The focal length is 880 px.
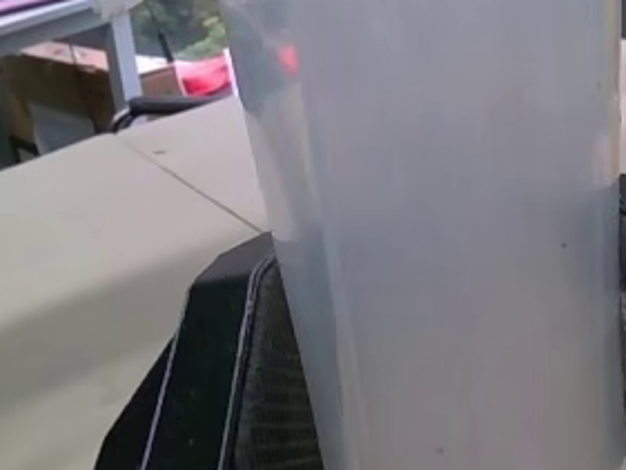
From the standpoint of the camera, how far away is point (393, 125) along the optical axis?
70 millimetres

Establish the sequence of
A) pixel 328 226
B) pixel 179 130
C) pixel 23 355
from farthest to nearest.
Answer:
pixel 179 130, pixel 23 355, pixel 328 226

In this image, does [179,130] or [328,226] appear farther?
[179,130]

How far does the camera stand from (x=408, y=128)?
0.070 meters

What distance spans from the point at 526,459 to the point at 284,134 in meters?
0.038

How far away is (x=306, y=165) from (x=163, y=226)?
1.348 feet

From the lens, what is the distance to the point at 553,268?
7.5 cm

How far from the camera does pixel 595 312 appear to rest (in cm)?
7.8

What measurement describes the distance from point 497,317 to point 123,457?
0.033m

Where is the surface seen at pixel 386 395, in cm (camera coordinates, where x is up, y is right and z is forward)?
(-1.4, 0.7, 8.0)

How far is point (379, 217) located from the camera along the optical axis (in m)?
0.073

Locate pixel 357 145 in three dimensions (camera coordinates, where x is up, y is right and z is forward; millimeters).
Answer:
(7, 4, 72)

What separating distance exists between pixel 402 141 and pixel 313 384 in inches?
1.03

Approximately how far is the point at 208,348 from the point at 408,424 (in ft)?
0.067

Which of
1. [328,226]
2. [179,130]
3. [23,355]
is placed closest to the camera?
[328,226]

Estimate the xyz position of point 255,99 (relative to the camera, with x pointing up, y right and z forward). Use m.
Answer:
(0.012, -0.005, 0.075)

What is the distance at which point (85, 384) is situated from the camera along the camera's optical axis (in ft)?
1.150

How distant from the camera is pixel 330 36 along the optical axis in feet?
0.226

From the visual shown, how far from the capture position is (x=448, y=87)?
0.069m

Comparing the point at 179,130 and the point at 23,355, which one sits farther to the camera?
the point at 179,130

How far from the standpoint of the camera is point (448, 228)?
0.073 m
